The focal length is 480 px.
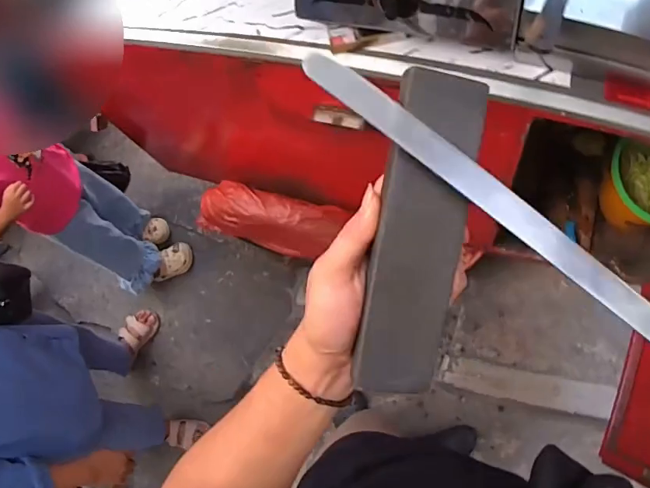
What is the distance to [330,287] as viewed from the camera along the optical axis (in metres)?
0.30

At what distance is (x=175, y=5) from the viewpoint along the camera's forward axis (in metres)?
0.66

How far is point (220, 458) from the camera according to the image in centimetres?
34.3

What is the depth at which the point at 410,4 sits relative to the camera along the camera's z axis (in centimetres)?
47.1

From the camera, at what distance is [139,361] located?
64.44 inches

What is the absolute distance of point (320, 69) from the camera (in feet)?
0.82

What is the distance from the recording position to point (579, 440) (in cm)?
134.4

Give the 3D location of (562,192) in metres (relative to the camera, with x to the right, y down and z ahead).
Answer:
(0.598, -0.124, 1.101)

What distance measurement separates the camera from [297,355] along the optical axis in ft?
1.06

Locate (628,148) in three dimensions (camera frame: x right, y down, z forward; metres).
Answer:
(0.686, -0.208, 0.917)

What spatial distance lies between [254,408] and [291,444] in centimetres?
3.8

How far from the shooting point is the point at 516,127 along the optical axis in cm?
56.8

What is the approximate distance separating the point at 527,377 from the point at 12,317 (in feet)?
4.19

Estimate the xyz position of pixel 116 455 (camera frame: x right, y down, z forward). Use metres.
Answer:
(-0.441, 0.435, 0.848)
